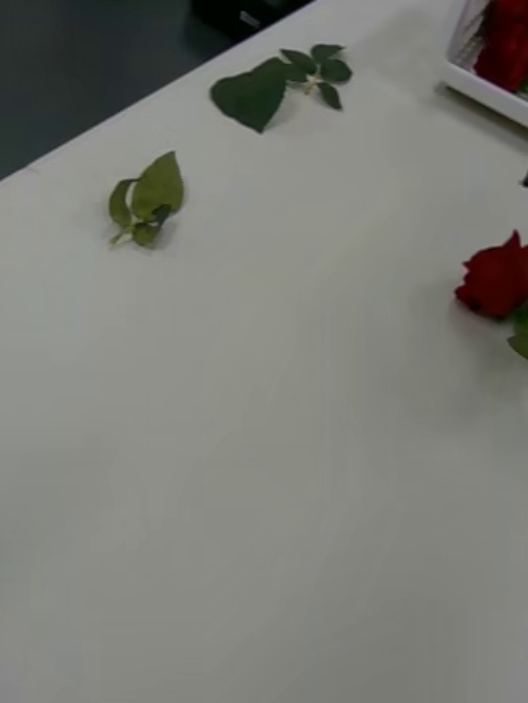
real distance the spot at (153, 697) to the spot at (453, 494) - 10.0 in
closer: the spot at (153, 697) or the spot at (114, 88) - the spot at (153, 697)
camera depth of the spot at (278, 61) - 27.9 in
